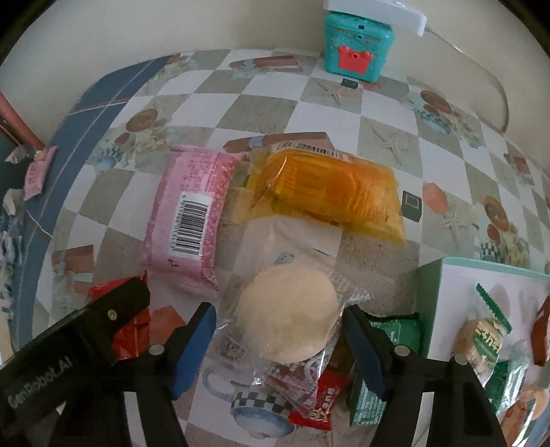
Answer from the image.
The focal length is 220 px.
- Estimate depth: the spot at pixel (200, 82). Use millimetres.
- Around 236 millimetres.
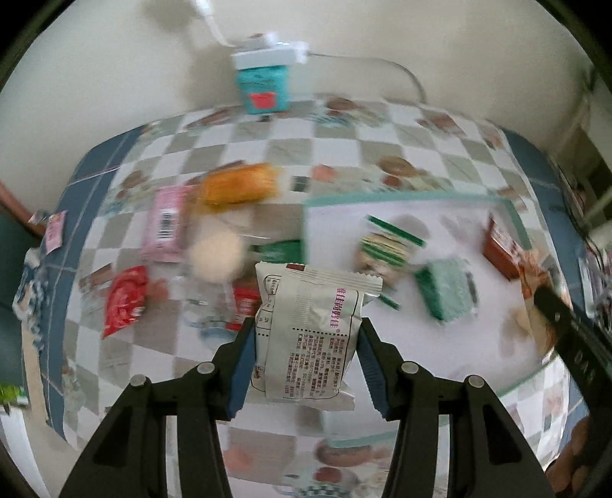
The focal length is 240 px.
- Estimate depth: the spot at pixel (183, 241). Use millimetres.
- Around 245 millimetres.
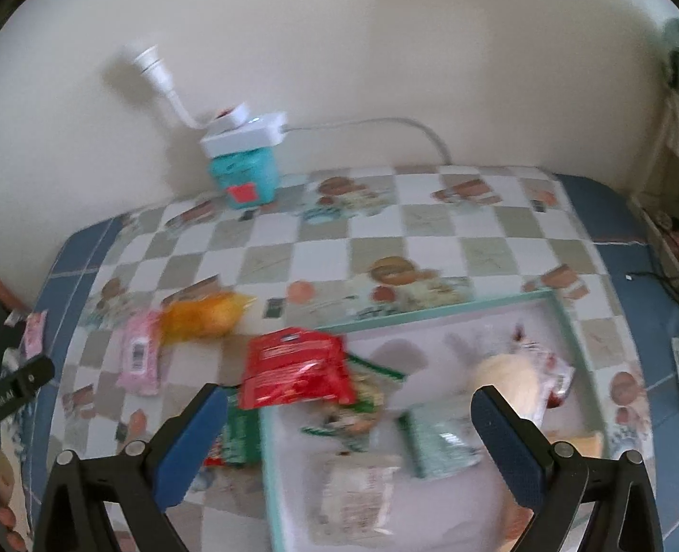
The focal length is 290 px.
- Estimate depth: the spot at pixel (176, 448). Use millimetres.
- Around 63 millimetres.
